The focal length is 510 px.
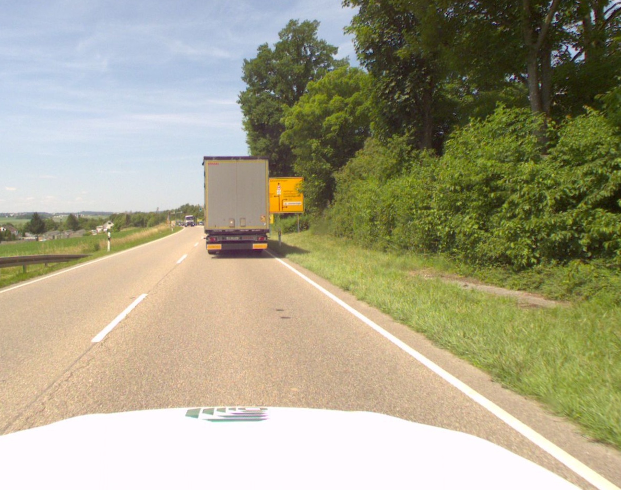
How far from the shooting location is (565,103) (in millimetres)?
18854

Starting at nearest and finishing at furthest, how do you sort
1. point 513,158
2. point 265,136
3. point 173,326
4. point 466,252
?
point 173,326
point 513,158
point 466,252
point 265,136

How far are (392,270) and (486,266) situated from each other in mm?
2156

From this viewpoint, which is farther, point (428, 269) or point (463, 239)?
point (428, 269)

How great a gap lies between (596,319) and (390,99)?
1545 cm

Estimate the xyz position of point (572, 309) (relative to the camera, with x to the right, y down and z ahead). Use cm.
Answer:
(352, 87, 791)

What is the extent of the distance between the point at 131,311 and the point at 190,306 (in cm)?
105

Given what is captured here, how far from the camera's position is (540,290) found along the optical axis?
1073 centimetres

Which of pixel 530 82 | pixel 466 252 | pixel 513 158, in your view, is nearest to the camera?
pixel 513 158

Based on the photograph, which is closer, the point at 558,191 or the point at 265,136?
the point at 558,191

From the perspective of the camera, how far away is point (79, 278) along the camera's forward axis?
45.2ft

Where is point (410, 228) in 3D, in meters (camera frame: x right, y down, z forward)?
(3.05, -0.57, 17.32)

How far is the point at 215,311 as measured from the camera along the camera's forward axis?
836cm

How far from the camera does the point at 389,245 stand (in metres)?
19.3

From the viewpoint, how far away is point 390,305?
8.75m

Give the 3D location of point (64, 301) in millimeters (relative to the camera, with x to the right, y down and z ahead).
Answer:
(-4987, 1136, 9569)

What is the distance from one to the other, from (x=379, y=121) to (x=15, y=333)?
60.7ft

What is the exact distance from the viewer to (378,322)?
778cm

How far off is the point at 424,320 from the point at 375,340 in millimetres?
1070

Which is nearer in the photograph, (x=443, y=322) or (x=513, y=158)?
(x=443, y=322)

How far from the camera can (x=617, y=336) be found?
660 centimetres

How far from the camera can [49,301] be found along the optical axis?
31.8 feet

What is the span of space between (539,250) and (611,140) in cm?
247
